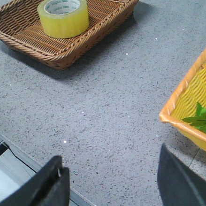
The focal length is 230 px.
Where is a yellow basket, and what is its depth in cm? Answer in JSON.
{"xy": [193, 94], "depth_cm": 35.2}
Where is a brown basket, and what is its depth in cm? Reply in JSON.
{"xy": [52, 47], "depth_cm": 51.1}
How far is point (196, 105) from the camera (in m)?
0.355
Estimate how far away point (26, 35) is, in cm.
54.7
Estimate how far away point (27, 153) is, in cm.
36.0
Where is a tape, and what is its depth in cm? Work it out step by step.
Location: (63, 16)
Opposite edges: (40, 19), (89, 19)
Size in the image = 89 - 40 = 49 px
Physical size: about 10.7 cm
Depth = focal length * physical size / size in the image = 230 * 10.7 / 49 = 50.2 cm
